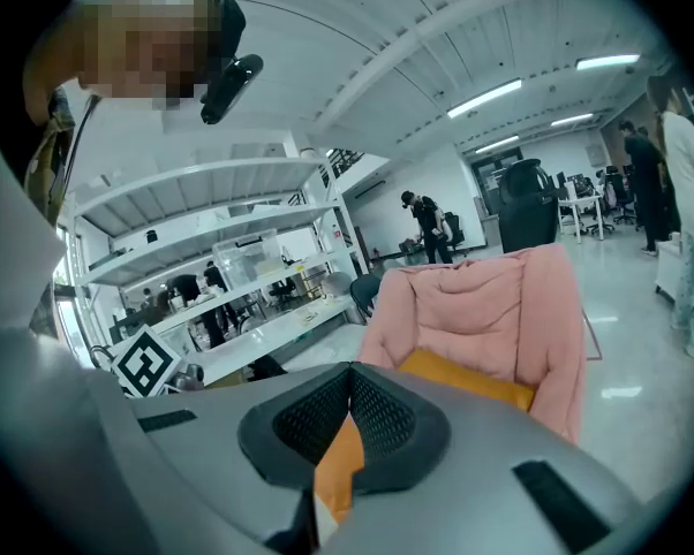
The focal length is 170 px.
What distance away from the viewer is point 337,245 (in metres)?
1.522

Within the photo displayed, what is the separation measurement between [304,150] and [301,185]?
44.5 centimetres

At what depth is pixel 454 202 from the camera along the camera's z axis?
11.849 ft

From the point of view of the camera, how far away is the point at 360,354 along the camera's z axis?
58.3cm

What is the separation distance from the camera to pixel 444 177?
3.554m

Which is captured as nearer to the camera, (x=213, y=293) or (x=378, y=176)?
(x=213, y=293)

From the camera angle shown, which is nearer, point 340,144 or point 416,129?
point 340,144

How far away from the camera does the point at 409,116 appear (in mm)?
2224

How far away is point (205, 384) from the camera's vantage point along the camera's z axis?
73.9cm

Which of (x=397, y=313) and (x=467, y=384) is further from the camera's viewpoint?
(x=397, y=313)

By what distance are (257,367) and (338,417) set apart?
55.88 inches

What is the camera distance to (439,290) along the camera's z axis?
53.7 centimetres

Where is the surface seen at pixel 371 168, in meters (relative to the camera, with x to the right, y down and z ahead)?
(0.564, -2.547, 3.632)

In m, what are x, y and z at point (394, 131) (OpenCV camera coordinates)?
(0.884, -2.763, 2.634)

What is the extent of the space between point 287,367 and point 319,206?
143.9 cm

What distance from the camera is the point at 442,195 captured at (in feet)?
12.243

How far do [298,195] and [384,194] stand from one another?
348.4 cm

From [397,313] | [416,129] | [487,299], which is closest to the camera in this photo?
[487,299]

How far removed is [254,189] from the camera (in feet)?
4.534

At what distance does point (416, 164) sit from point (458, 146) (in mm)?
1338

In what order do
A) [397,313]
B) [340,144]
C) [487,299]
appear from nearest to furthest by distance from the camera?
1. [487,299]
2. [397,313]
3. [340,144]

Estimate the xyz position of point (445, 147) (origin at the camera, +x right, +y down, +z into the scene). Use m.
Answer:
(2.382, -3.172, 3.276)

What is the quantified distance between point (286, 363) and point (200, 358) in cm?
77.2
